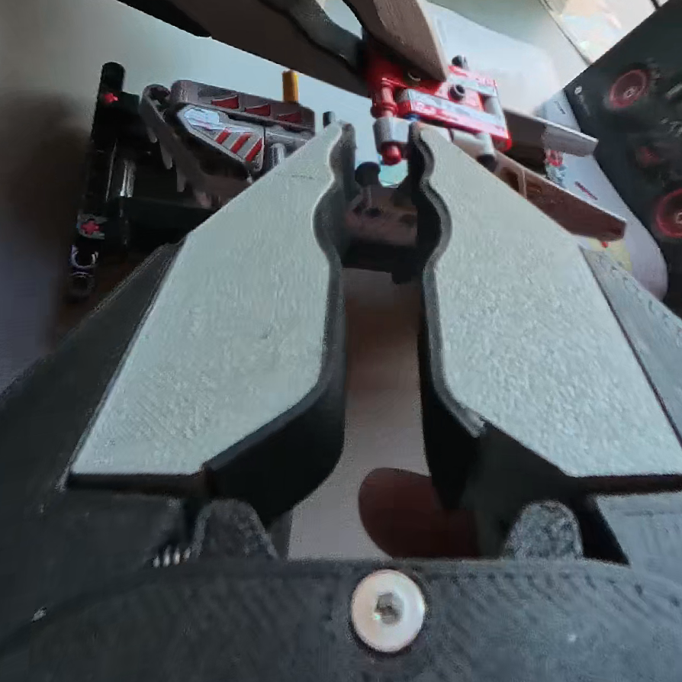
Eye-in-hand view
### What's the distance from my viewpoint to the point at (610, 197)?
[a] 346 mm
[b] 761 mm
[a]

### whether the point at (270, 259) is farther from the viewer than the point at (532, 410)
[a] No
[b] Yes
[b]

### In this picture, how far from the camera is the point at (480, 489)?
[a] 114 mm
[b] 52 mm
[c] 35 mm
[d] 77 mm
[d]

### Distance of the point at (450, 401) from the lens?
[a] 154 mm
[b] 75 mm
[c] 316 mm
[b]

